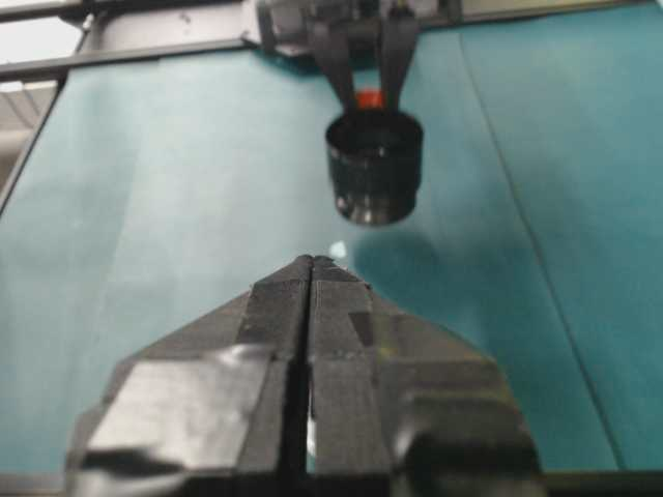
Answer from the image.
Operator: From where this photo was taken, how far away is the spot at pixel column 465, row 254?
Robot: 51 centimeters
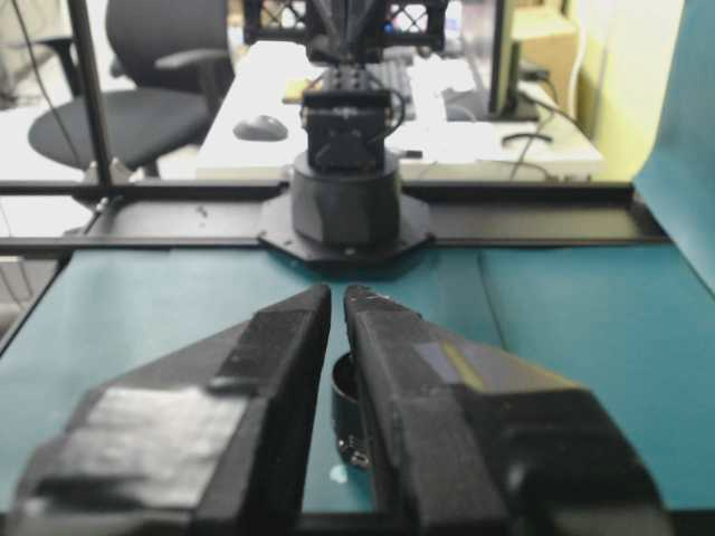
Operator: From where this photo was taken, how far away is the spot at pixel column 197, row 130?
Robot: 218 centimeters
